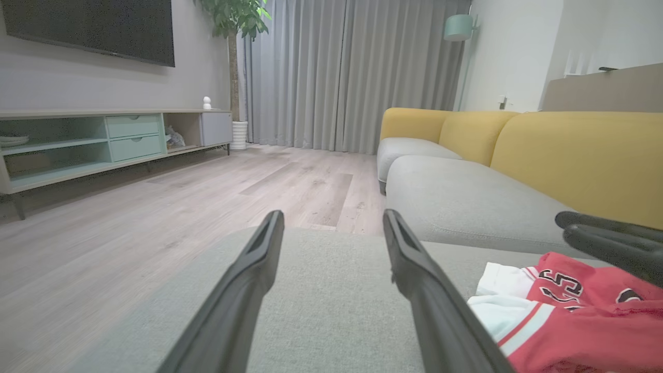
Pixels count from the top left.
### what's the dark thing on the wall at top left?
a flat-screen TV

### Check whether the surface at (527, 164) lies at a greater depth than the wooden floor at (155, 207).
nope

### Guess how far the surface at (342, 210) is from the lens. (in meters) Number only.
1.57

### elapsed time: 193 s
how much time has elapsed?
193 s

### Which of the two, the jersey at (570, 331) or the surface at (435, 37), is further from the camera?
surface at (435, 37)

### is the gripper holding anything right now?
No, the two fingers in the middle are open with nothing between them.

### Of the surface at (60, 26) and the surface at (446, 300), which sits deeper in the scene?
surface at (60, 26)

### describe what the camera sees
A living room with a yellow and grey sofa, a low cabinet under a wall-mounted screen, a tall plant, grey curtains and a red and white garment near the gripper.

